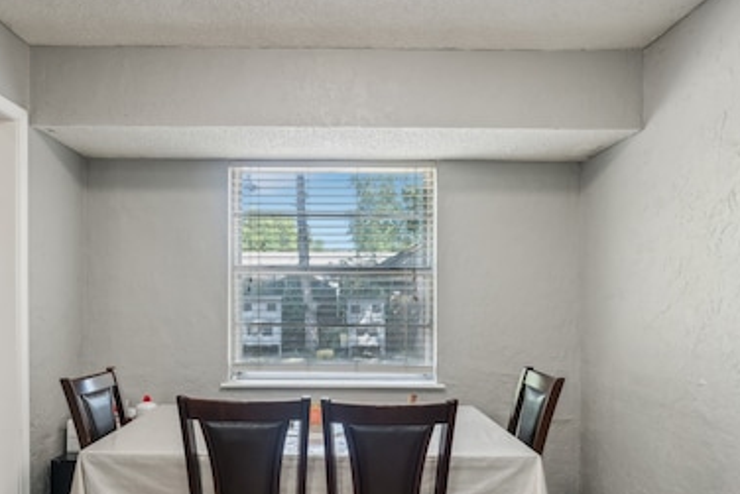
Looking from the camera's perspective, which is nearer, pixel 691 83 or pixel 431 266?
pixel 691 83

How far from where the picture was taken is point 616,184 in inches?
120

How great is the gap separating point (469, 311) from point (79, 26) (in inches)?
98.2

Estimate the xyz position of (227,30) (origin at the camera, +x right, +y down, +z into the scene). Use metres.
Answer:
(-0.66, -0.98, 2.64)

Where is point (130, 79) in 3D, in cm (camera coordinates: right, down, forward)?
(-118, -81, 278)

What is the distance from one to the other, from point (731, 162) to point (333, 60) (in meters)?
1.76

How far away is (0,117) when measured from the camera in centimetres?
256

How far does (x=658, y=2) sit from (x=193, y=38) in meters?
2.03

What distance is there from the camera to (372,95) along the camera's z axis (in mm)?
2825

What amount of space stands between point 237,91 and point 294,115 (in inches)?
11.9

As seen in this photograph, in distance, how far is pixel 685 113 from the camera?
8.24ft

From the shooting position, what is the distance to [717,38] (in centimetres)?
234

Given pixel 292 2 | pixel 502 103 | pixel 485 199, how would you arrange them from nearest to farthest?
pixel 292 2
pixel 502 103
pixel 485 199

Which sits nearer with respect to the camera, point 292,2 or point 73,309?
point 292,2

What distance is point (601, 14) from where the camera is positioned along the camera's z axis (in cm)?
256

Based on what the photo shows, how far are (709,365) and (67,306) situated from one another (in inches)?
122

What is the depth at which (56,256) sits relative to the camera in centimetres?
288

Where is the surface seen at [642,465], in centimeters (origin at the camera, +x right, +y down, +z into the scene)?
(129, 104, 263)

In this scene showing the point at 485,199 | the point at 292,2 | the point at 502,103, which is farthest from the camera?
the point at 485,199

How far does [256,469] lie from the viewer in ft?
5.74

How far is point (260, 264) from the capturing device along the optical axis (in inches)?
134

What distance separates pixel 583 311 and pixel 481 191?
36.8 inches
